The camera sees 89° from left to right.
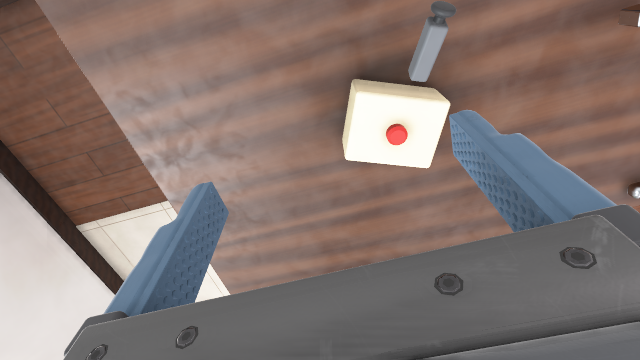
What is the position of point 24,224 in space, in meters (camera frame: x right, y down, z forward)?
(-1.239, 0.187, 1.372)

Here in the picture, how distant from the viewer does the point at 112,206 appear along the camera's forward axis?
1.533 meters

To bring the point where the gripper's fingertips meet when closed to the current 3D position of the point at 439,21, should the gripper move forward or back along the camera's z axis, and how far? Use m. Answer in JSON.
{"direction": "forward", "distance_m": 0.107}

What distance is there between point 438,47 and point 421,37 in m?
0.017

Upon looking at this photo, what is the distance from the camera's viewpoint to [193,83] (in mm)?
380

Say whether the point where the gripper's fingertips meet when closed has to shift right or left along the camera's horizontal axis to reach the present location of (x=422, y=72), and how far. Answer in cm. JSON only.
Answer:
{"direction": "right", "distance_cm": 8.6}

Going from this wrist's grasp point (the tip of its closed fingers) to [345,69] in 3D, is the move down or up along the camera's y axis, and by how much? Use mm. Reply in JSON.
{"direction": "up", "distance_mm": 120}

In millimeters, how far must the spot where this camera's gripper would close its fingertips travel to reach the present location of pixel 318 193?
309

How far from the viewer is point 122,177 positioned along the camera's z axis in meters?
1.453

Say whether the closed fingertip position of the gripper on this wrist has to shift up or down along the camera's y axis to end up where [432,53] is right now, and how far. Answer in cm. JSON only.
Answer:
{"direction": "up", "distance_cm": 10.1}

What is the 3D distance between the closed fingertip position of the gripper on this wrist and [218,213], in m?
0.056

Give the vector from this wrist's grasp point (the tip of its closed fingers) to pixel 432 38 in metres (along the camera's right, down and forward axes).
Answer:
(0.087, -0.109, 0.113)

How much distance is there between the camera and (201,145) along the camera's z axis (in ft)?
1.382

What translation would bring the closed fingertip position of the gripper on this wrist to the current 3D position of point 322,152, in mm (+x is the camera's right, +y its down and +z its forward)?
(-1, -30, 275)

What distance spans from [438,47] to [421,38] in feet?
0.055

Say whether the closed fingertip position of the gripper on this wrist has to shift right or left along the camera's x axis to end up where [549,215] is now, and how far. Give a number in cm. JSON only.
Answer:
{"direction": "right", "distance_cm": 5.1}

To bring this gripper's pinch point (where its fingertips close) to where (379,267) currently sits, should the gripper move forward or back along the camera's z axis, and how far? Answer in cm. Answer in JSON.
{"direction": "back", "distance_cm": 8.8}

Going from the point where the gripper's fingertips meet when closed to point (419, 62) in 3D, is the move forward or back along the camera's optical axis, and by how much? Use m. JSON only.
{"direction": "forward", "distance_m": 0.131}

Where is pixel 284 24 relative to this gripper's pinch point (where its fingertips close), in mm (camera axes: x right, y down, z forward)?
(-42, -160, 196)

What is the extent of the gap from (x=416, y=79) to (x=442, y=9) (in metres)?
0.061
